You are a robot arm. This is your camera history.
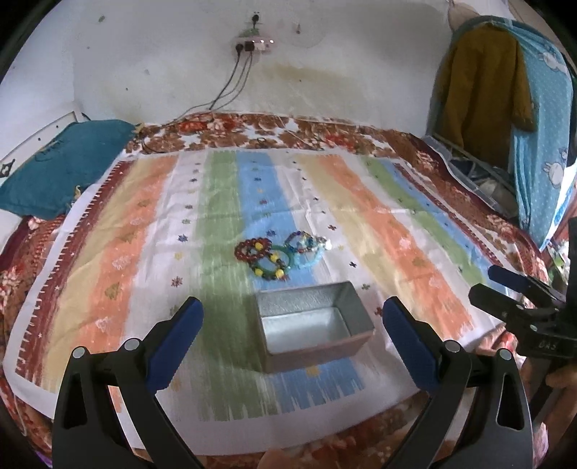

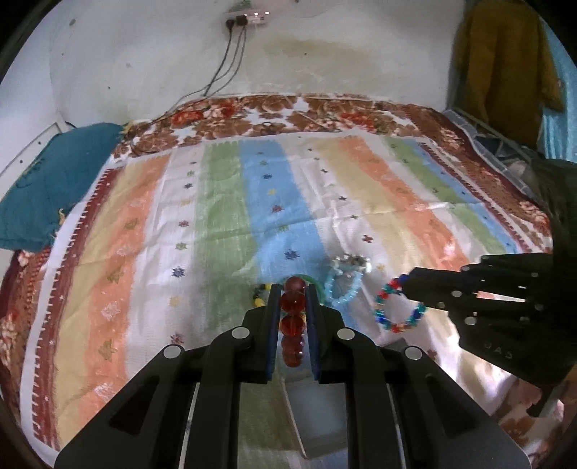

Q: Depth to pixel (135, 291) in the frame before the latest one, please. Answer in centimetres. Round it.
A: 30 centimetres
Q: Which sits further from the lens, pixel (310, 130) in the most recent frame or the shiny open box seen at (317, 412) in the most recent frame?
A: pixel (310, 130) in the most recent frame
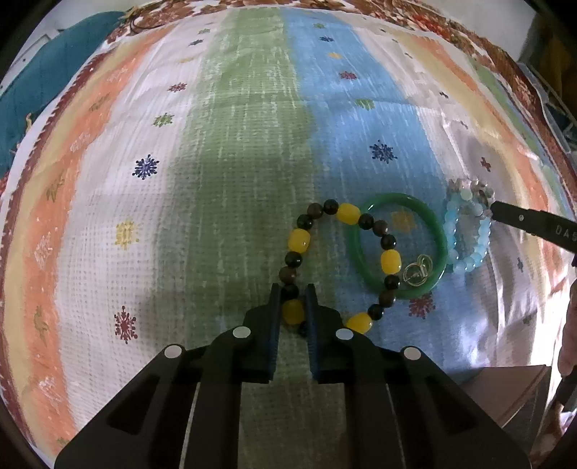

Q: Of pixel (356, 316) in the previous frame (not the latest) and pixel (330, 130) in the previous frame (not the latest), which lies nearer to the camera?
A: pixel (356, 316) in the previous frame (not the latest)
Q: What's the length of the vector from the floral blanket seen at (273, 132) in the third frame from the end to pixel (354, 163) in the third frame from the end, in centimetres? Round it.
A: 38 centimetres
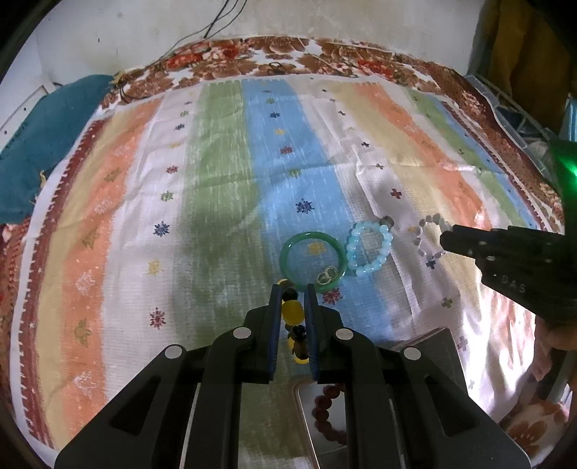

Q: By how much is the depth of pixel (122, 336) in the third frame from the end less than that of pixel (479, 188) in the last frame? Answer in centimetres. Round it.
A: 12 centimetres
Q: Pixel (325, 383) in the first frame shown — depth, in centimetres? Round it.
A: 25 centimetres
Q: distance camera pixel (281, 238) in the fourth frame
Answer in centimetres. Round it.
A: 26 centimetres
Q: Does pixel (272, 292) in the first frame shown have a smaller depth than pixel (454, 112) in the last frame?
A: yes
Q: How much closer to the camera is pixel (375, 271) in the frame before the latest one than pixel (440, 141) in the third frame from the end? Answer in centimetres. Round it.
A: 69 centimetres
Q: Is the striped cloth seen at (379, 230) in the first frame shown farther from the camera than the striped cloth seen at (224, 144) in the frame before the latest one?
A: yes
